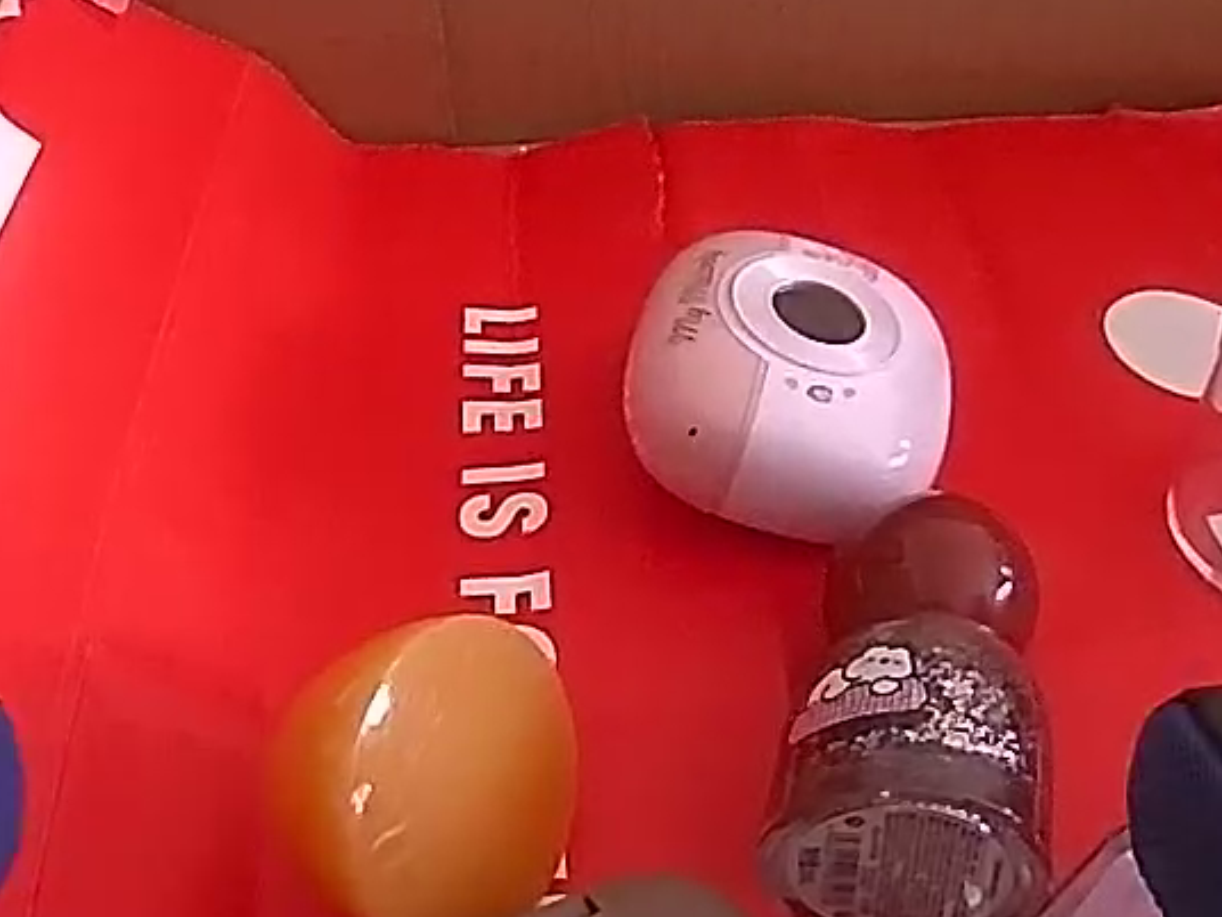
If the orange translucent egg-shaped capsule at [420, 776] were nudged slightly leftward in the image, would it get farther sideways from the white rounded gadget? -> yes
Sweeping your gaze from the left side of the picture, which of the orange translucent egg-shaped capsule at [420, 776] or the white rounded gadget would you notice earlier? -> the orange translucent egg-shaped capsule
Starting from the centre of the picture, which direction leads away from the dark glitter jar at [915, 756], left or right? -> left
